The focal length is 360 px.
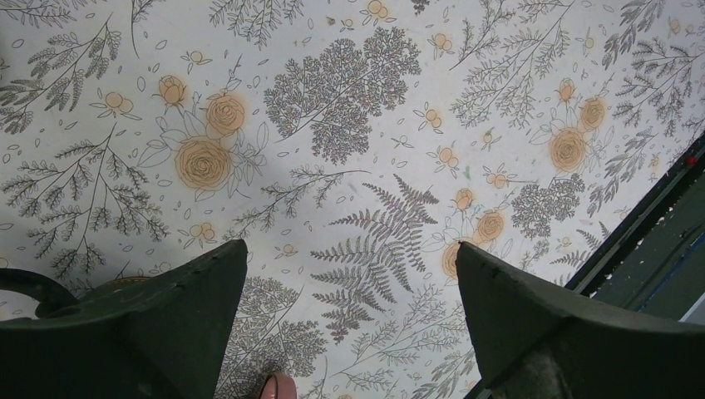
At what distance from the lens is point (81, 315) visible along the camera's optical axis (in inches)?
2.81

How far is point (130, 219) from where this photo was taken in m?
0.262

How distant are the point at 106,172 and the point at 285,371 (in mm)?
214

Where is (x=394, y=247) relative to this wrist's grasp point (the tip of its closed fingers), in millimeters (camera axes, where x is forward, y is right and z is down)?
(166, 38, 20)

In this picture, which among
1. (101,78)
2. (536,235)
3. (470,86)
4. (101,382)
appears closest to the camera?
(101,382)

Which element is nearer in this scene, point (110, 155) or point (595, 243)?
point (110, 155)

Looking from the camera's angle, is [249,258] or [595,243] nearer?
[249,258]

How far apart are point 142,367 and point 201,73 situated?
230 millimetres

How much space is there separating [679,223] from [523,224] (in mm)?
199

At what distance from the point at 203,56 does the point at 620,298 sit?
46.9 cm

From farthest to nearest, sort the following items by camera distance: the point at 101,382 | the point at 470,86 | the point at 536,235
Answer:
the point at 536,235 → the point at 470,86 → the point at 101,382

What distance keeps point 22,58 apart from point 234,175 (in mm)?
150

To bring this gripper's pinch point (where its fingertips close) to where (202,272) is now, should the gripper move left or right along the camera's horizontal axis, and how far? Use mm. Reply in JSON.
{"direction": "left", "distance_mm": 43}

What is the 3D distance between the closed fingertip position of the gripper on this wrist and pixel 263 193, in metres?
0.151

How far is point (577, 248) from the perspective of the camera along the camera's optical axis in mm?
363

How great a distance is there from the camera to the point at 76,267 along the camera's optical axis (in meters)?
0.259

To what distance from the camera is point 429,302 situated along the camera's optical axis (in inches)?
13.09

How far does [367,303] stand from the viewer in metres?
0.318

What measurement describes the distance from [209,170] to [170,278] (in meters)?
0.184

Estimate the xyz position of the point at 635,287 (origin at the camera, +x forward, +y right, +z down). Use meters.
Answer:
(0.388, 0.309, 0.092)

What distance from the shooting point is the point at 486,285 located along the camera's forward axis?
11.3cm

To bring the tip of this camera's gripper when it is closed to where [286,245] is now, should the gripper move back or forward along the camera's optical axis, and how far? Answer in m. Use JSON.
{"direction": "forward", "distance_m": 0.143}

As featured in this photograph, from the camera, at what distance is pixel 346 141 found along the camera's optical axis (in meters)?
0.289

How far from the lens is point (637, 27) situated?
1.097 ft

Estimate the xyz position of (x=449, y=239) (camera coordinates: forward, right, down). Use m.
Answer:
(0.326, 0.087, 0.033)

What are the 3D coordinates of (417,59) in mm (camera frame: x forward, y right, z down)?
(291, 52, -118)

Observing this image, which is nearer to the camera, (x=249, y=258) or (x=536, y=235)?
(x=249, y=258)
